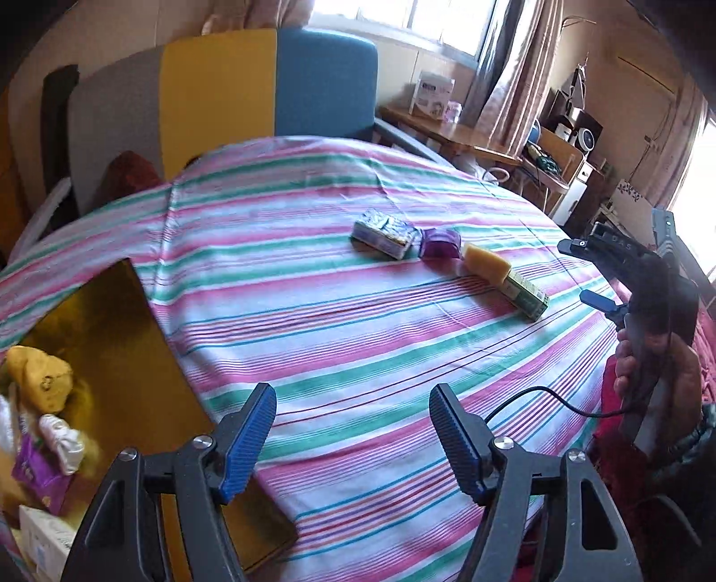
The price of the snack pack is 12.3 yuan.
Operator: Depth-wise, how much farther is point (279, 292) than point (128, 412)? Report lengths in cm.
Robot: 10.9 cm
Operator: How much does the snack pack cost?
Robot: The snack pack costs 12.3 yuan.
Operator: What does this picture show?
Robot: A gripper reaches over a table with a striped cloth, where a few small items lie in a row near a shiny gold container, while a hand on the right holds another device.
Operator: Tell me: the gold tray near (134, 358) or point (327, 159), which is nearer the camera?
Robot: The gold tray near (134, 358)
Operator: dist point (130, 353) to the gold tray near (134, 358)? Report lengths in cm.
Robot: 0.8 cm
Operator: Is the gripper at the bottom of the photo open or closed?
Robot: The gripper is open, with a wide gap between its two fingers.
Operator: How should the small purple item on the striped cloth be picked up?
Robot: Gently, by its sides, without squeezing hard.
